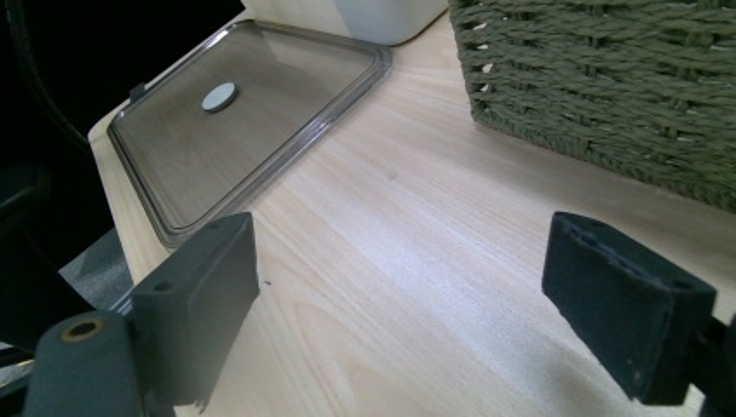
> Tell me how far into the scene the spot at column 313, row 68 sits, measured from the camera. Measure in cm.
roughly 30.9 cm
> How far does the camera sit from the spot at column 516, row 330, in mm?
roughly 132 mm
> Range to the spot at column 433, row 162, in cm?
roughly 19.7 cm
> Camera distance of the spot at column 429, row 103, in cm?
roughly 22.7 cm
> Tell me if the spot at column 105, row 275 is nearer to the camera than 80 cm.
no
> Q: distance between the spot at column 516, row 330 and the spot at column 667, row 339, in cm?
roughly 7.2 cm
